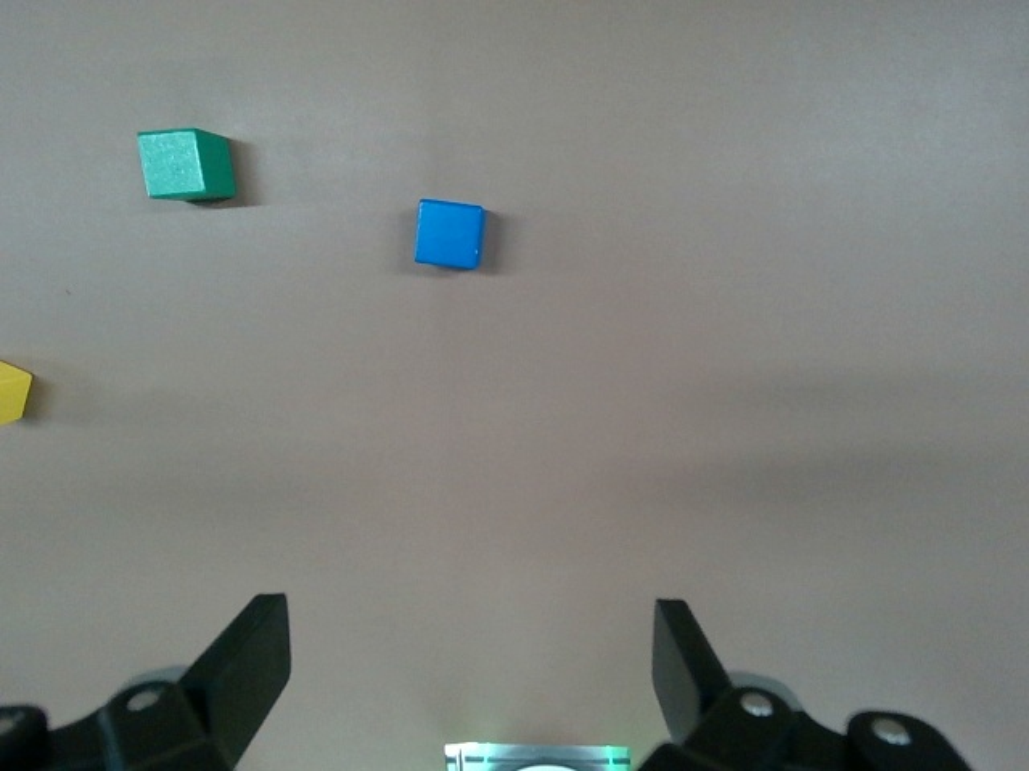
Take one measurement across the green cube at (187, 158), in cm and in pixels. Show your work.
True span ≈ 5.4 cm
Edge pixels: (187, 129), (187, 199)
Span in pixels = 199 − 129 = 70 px
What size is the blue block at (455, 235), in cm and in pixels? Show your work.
True span ≈ 5.4 cm
Edge pixels: (416, 231), (483, 238)
Span in pixels = √((483 − 416)² + (238 − 231)²) = 67 px
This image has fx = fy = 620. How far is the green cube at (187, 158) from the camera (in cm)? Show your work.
Distance from the camera = focal length × true span / span in pixels = 620 × 5.4 / 70 = 47.8 cm
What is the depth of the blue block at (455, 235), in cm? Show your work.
Distance from the camera = focal length × true span / span in pixels = 620 × 5.4 / 67 = 50.0 cm
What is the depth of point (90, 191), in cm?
54.5
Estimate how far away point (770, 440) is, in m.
0.573
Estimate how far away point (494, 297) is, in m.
0.553
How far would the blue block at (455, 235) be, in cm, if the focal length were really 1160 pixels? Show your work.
Distance from the camera = focal length × true span / span in pixels = 1160 × 5.4 / 67 = 93.5 cm
